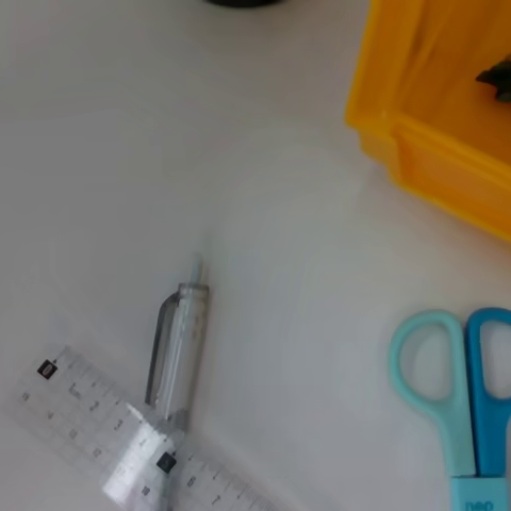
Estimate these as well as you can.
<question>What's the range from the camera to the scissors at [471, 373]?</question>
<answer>about 22 centimeters</answer>
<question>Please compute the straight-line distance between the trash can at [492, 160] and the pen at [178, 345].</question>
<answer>about 12 centimeters</answer>
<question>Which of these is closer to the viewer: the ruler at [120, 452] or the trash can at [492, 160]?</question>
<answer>the trash can</answer>
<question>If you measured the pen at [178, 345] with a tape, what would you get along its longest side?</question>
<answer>about 5 centimeters</answer>
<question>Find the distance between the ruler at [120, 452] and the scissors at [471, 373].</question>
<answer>about 12 centimeters</answer>
